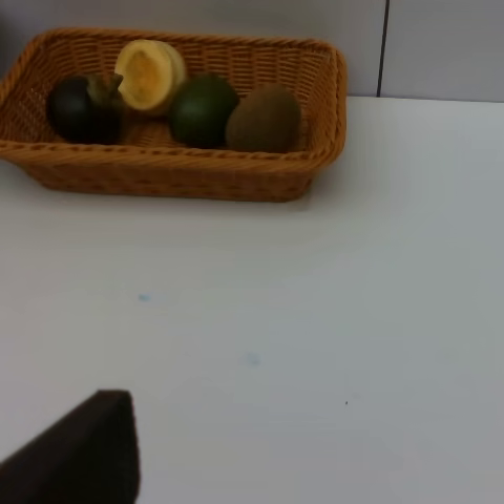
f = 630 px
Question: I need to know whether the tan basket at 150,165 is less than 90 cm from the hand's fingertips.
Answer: Yes.

